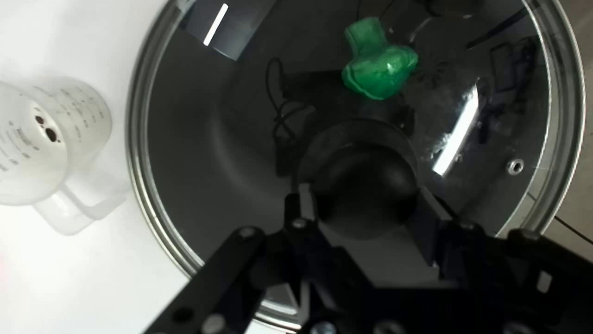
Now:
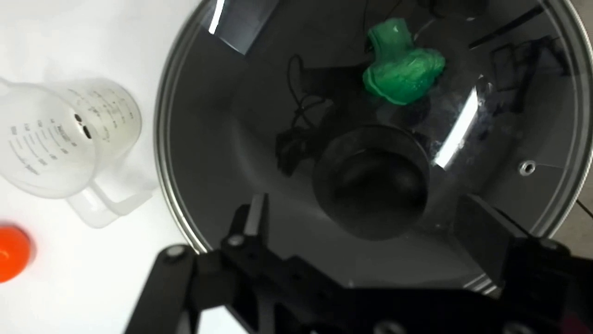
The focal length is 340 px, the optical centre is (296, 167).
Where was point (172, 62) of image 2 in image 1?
[154, 55]
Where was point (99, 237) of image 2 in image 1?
[65, 248]
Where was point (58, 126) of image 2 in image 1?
[17, 129]
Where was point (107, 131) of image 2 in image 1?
[79, 131]
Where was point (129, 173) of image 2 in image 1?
[98, 177]
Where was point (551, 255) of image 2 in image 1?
on the gripper
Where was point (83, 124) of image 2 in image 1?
[46, 126]
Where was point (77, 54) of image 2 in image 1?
[37, 50]
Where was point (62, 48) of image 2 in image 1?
[19, 44]
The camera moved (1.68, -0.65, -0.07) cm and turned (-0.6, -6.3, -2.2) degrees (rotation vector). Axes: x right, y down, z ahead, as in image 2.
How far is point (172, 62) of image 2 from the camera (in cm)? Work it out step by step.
In image 1: (154, 55)
Lens distortion: small
Without the rotation = (154, 55) rotated by (0.6, 6.3, 2.2) degrees = (200, 51)
Shift in x = 200 - 172 = 28 px
Pixels from centre = 200 - 296 = -96 px
Depth = (focal length * move right - pixels from centre * move ahead) / shift = (340 * 1.68 - (-96) * (-0.07)) / 28 = (571.2 - 6.72) / 28 = 564.48 / 28 = 20.2 cm
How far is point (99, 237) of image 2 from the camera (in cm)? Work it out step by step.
In image 1: (65, 248)
Lens distortion: small
Without the rotation = (65, 248) rotated by (0.6, 6.3, 2.2) degrees = (114, 232)
Shift in x = 114 - 99 = 15 px
Pixels from centre = 114 - 296 = -182 px
Depth = (focal length * move right - pixels from centre * move ahead) / shift = (340 * 1.68 - (-182) * (-0.07)) / 15 = (571.2 - 12.74) / 15 = 558.46 / 15 = 37.2 cm
